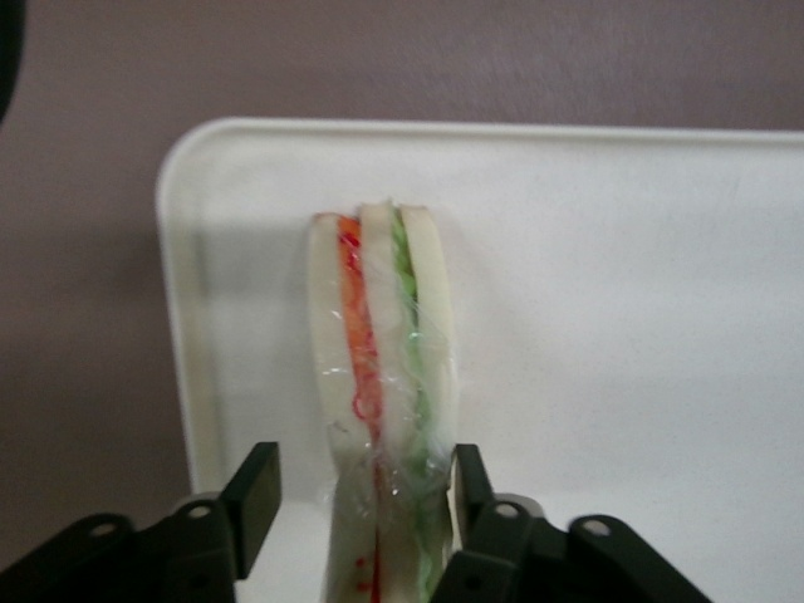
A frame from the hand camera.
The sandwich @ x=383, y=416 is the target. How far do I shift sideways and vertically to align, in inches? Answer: 0.2 right, 0.8 up
